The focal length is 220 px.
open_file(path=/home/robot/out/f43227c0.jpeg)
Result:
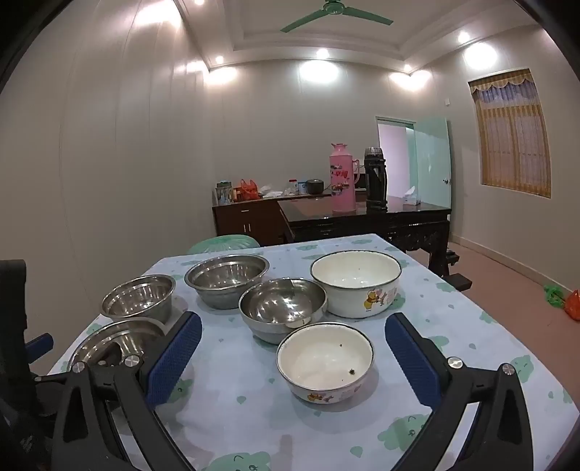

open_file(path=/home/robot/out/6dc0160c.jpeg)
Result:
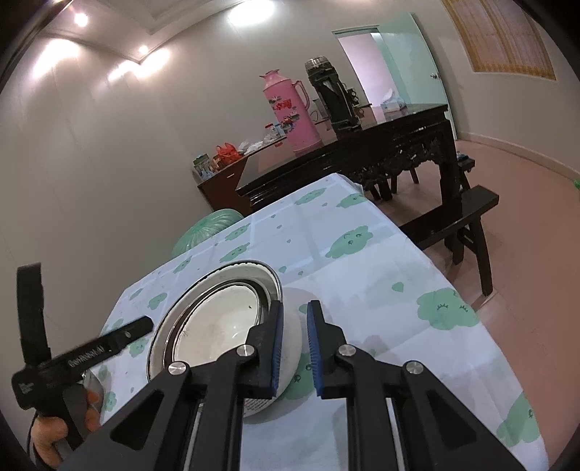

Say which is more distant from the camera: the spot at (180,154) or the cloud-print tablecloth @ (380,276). spot at (180,154)
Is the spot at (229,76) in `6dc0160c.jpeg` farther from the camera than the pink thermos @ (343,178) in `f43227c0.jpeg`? Yes.
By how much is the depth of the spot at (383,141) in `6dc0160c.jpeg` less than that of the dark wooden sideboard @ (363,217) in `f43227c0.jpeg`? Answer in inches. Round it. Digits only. 12
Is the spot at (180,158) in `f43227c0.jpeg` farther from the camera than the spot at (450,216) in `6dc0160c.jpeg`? Yes.
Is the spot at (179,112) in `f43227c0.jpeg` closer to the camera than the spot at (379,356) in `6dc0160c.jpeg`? No.
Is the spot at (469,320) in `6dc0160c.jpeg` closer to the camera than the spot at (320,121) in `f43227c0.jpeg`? Yes.
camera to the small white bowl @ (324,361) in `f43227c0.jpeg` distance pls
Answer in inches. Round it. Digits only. 10
